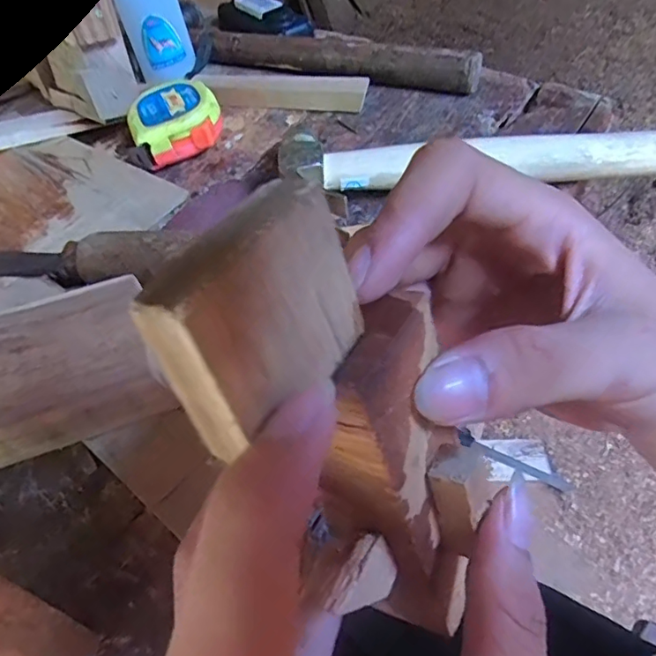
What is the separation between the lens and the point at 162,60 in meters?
0.47

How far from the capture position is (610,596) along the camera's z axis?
103.6 centimetres

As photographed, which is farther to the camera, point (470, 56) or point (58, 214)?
point (470, 56)

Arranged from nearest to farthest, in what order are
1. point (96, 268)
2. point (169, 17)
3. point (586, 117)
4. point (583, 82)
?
point (96, 268) → point (586, 117) → point (169, 17) → point (583, 82)

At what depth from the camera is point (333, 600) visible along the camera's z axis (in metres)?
0.13

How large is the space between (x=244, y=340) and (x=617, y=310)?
0.12m

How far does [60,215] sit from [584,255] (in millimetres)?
318

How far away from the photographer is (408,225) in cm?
13.0

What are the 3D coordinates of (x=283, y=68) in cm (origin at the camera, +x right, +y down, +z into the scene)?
(-3.9, -23.0, 47.9)

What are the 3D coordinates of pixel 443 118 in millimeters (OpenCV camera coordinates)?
(89, -162, 419)

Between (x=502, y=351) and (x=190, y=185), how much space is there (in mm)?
320

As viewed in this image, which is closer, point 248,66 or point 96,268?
point 96,268

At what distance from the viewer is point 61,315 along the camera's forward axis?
233 millimetres

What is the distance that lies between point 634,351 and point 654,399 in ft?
0.06

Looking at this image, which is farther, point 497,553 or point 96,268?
point 96,268

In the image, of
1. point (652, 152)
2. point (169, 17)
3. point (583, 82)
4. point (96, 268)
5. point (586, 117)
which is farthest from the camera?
point (583, 82)

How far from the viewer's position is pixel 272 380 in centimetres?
9.4

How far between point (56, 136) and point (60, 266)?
180mm

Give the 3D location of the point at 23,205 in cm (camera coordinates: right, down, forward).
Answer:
(-20.5, -8.3, 36.4)

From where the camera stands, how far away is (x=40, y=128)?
427 mm

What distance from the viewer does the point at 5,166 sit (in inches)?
15.77

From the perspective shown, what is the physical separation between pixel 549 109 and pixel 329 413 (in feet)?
1.32

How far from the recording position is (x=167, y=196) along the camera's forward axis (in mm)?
361
